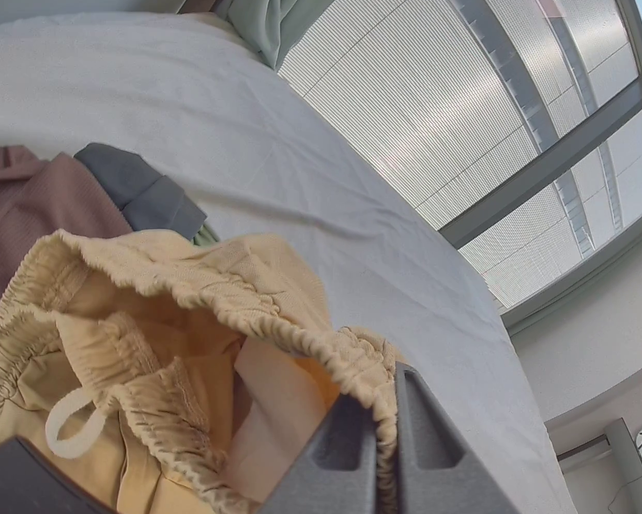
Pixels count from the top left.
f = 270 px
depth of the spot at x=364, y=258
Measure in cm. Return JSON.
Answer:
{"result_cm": 57.8}
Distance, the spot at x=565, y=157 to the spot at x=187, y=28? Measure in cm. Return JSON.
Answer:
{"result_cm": 170.6}
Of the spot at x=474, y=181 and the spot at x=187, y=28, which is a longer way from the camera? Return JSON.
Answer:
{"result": "spot at x=474, y=181"}
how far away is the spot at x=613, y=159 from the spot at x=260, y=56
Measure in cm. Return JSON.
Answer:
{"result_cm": 197.3}
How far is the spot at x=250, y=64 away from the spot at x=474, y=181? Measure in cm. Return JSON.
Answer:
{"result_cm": 119.1}
